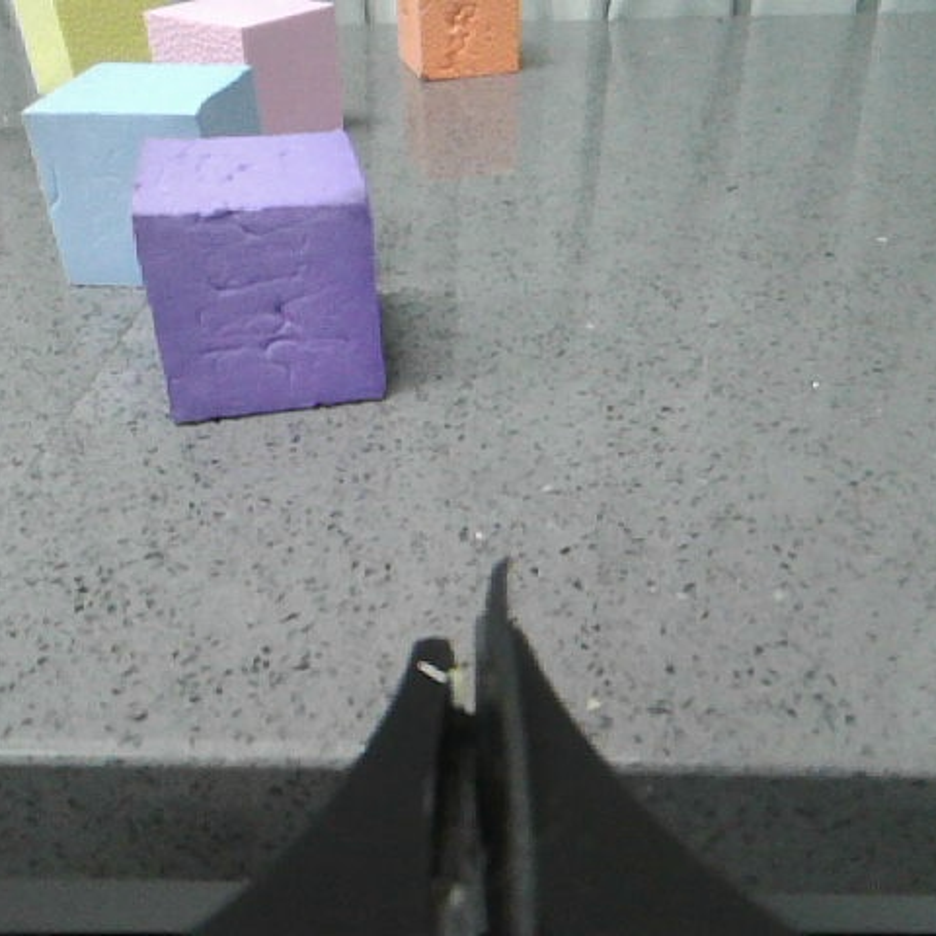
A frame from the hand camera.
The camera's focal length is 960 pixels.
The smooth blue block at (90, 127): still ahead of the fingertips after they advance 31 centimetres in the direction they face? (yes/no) No
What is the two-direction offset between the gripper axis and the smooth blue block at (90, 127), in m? The in-plane displacement from the gripper axis to the smooth blue block at (90, 127) amounts to 0.121 metres to the left and 0.057 metres up.
